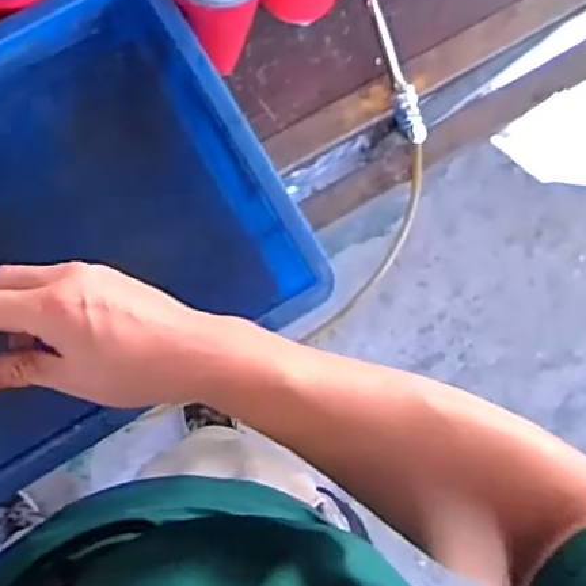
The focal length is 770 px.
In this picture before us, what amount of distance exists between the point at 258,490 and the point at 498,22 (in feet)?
1.64

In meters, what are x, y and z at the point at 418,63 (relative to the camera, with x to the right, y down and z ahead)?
(0.120, -0.225, 0.764)

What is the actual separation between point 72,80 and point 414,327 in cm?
102.9

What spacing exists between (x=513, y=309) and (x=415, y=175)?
35.98 inches

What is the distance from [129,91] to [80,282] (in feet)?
0.88

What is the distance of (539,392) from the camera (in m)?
1.58

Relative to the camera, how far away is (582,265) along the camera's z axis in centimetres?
161.1

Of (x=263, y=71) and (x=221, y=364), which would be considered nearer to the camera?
(x=221, y=364)

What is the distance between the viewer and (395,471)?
1.413ft

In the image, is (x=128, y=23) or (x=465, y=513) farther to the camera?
(x=128, y=23)

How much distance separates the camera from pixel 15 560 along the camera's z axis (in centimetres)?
50.6

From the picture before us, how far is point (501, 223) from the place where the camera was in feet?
5.23

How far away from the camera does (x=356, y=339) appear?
4.977 feet

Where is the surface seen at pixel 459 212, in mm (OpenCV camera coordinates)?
(325, -162, 1574)

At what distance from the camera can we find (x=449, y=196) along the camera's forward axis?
1574mm

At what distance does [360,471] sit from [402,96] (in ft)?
1.34

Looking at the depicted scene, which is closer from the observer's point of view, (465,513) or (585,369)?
(465,513)

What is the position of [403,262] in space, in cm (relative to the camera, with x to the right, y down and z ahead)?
(21.0, -6.1, 153.5)

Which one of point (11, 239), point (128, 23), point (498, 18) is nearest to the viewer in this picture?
point (128, 23)

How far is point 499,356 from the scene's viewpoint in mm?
1575

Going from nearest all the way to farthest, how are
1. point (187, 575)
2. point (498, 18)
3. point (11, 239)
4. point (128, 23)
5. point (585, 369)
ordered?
1. point (187, 575)
2. point (128, 23)
3. point (11, 239)
4. point (498, 18)
5. point (585, 369)

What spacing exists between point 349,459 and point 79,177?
0.38 metres

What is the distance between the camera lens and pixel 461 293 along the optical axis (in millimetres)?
1566
